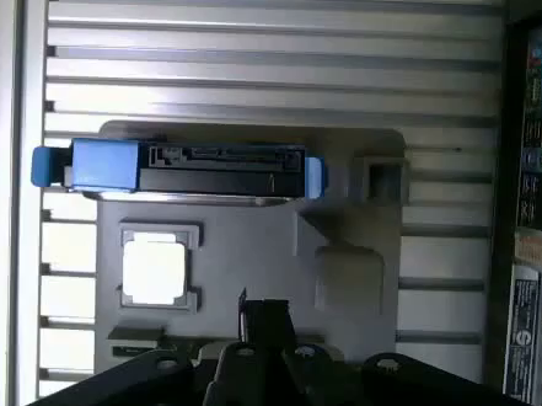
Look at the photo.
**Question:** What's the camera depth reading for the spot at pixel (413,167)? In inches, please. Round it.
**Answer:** It's about 14 inches away.

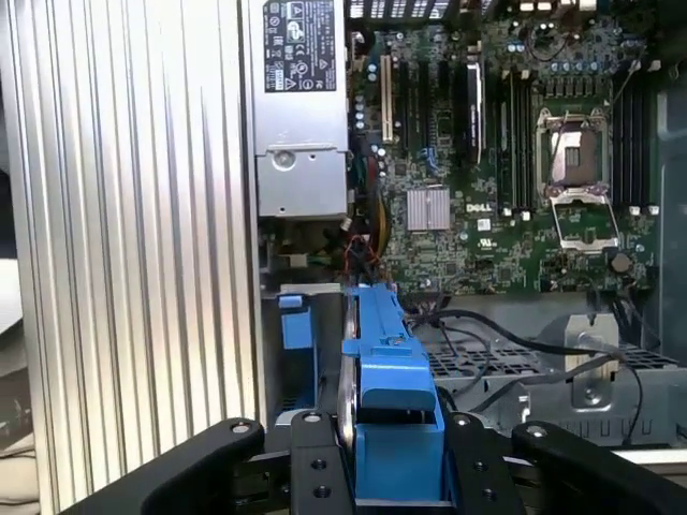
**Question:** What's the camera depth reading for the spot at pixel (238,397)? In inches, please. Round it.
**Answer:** It's about 19 inches away.

